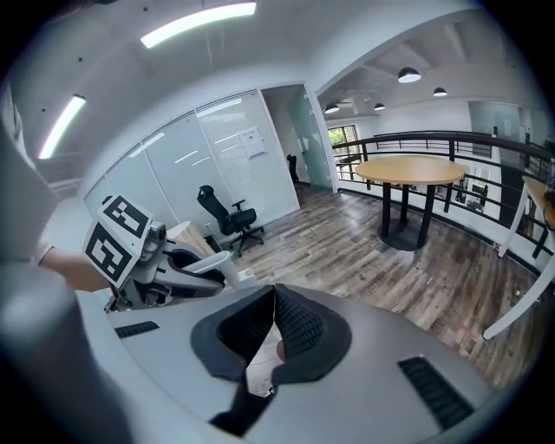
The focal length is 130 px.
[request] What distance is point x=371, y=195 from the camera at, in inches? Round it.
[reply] roughly 77 in
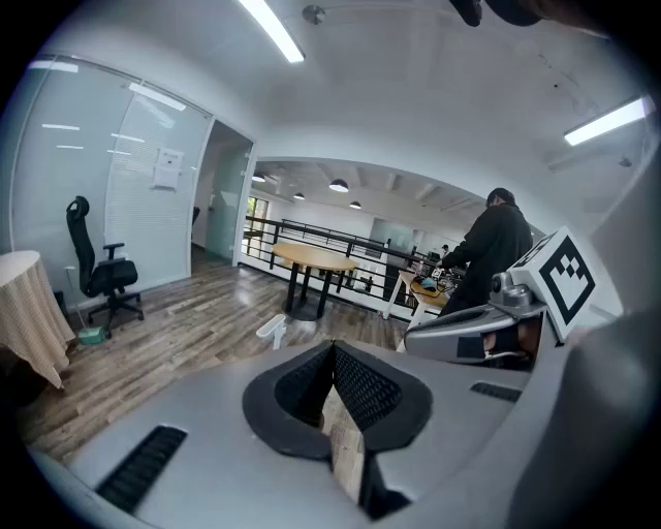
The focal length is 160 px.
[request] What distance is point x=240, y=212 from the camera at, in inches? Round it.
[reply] roughly 99 in
